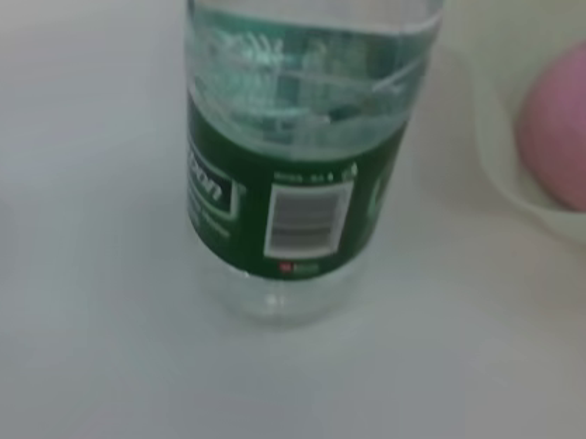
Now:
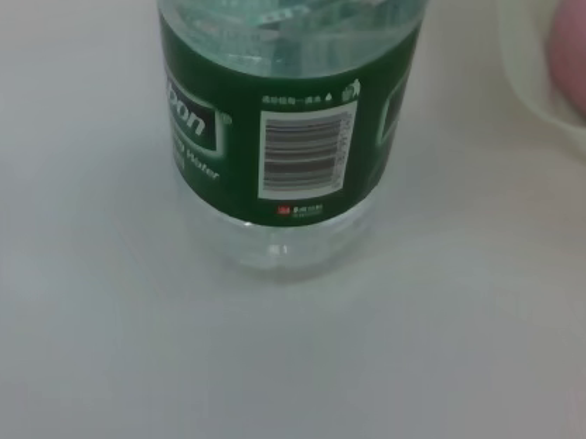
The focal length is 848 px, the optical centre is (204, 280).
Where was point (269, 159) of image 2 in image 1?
[276, 224]
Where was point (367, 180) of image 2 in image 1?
[357, 244]
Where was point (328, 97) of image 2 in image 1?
[330, 176]
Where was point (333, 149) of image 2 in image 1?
[331, 219]
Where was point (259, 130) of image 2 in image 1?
[269, 199]
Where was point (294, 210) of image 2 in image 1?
[294, 267]
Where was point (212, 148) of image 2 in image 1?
[227, 211]
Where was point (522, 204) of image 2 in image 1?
[492, 270]
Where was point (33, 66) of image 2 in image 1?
[60, 124]
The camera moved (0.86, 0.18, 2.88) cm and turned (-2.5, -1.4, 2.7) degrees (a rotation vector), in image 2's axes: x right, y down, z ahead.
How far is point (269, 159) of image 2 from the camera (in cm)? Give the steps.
Match in image 1: (276, 224)
Lens distortion: small
Without the rotation = (276, 224) rotated by (2.5, 1.4, -2.7) degrees = (294, 183)
Disparity in x = 294 − 269 = 25 px
Pixels from centre = 294 − 204 = 90 px
Depth = (focal length × move right − pixels from centre × move ahead) ÷ disparity = (848 × 0.86 − 90 × 2.88) ÷ 25 = (729.28 − 259.2) ÷ 25 = 470.08 ÷ 25 = 18.8 cm
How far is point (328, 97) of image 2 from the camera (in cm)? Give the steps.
Match in image 1: (330, 176)
Lens distortion: small
Without the rotation = (330, 176) rotated by (2.5, 1.4, -2.7) degrees = (346, 131)
Disparity in y = 131 − 97 = 34 px
Pixels from centre = 131 − 280 = -149 px
Depth = (focal length × move down − pixels from centre × move ahead) ÷ disparity = (848 × 0.18 − (-149) × 2.88) ÷ 34 = (152.64 − (-429.12)) ÷ 34 = 581.76 ÷ 34 = 17.1 cm
